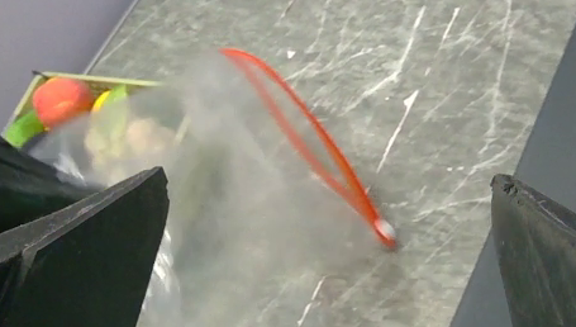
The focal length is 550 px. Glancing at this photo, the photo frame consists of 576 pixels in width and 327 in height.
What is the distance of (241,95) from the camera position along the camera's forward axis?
68.7 cm

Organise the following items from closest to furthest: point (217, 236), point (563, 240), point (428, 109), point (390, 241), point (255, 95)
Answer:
point (563, 240)
point (390, 241)
point (428, 109)
point (217, 236)
point (255, 95)

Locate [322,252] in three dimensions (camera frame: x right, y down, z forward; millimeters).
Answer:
(35, 87, 550)

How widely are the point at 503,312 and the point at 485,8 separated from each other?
47.0 centimetres

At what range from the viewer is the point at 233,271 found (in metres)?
0.59

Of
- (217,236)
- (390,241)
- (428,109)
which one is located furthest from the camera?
(217,236)

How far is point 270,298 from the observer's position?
0.56m

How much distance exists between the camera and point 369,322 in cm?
50.1

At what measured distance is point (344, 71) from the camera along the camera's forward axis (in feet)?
2.05

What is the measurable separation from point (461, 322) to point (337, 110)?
0.44 meters

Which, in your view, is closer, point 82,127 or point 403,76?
point 403,76

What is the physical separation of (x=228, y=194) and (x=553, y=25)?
1.290 feet

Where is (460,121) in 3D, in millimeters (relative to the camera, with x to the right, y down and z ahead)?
(173, -42, 534)

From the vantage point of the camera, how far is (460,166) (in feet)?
1.69

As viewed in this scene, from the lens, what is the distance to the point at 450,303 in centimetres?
47.3

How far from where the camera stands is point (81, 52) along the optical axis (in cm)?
90.0

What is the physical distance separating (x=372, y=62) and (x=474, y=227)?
224 mm

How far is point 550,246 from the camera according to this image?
102 mm

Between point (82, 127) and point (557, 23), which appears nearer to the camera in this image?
point (557, 23)

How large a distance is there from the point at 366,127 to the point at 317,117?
64mm

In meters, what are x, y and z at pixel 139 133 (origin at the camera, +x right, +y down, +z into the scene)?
(-0.157, -0.033, 0.609)

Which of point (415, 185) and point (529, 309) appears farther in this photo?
point (415, 185)

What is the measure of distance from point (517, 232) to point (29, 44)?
85.7cm
